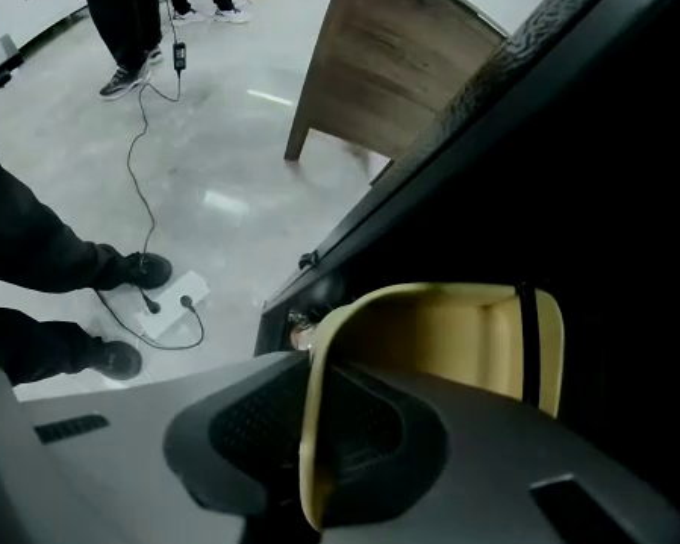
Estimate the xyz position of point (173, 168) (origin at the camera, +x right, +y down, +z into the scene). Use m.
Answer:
(-0.647, -0.385, 0.694)

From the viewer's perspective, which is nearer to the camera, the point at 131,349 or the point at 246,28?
the point at 131,349

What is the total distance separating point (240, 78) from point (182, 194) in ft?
2.67

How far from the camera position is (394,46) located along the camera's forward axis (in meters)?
0.42

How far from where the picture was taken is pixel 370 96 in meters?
0.58

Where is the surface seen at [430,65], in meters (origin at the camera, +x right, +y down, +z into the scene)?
(0.266, -0.545, 0.458)

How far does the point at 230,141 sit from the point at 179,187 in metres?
0.31

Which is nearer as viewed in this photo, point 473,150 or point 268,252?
point 473,150

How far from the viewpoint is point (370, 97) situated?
1.924 feet

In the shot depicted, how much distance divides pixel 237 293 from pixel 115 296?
1.349 feet

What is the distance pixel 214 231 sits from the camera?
72.1cm

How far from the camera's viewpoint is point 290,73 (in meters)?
1.05

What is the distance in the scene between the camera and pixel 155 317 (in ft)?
1.94

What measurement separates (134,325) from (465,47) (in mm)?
1243

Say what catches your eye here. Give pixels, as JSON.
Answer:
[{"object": "container", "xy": [473, 349]}]

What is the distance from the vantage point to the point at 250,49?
99.2 cm

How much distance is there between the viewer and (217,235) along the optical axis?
724mm

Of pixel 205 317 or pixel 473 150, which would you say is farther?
pixel 205 317
